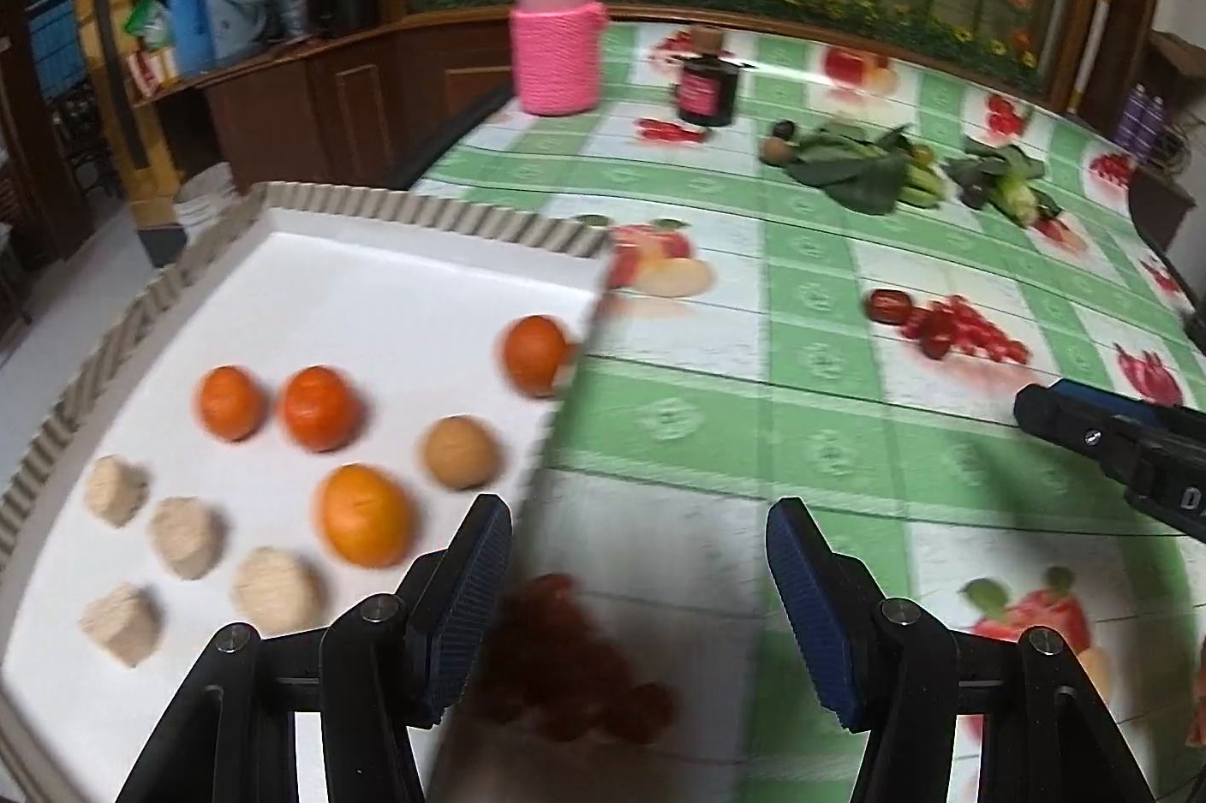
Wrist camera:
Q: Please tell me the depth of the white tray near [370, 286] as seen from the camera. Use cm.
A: 24.5cm
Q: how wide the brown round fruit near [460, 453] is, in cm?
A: 2.8cm
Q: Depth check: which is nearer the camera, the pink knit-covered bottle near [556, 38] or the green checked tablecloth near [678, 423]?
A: The green checked tablecloth
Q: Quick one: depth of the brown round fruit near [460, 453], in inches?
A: 6.6in
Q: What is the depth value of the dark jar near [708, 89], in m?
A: 0.408m
